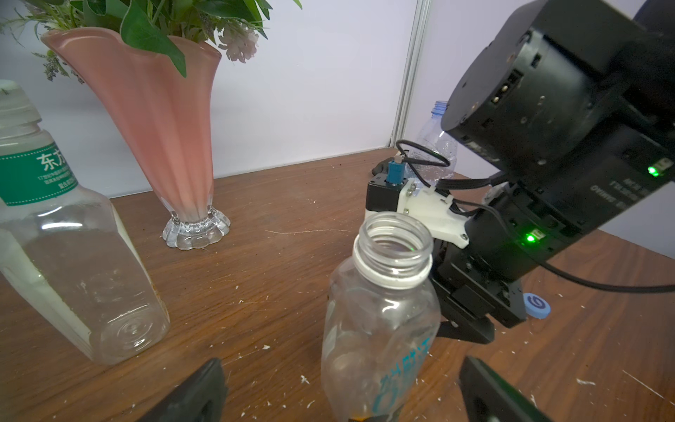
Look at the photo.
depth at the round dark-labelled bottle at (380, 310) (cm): 12.3
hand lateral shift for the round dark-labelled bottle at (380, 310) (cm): right 2.2
